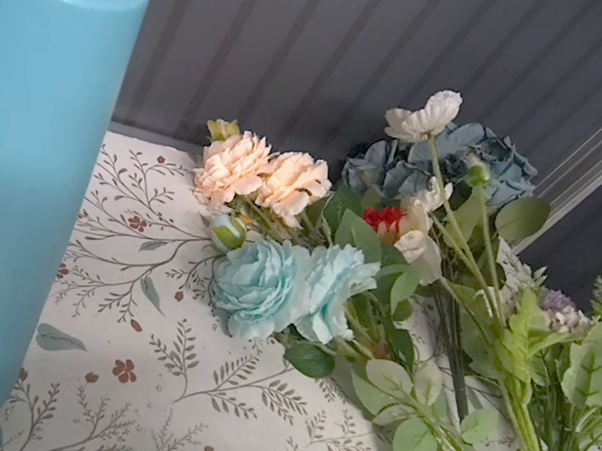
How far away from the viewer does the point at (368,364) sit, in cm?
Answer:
40.9 cm from the camera.
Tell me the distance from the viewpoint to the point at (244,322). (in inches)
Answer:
Close to 15.4 in.
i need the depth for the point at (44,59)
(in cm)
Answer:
13.4 cm or so.
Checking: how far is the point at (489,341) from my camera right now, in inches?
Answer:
19.7 in, roughly.
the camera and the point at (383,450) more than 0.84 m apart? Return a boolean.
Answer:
false
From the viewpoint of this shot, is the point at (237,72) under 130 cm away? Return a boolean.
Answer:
true
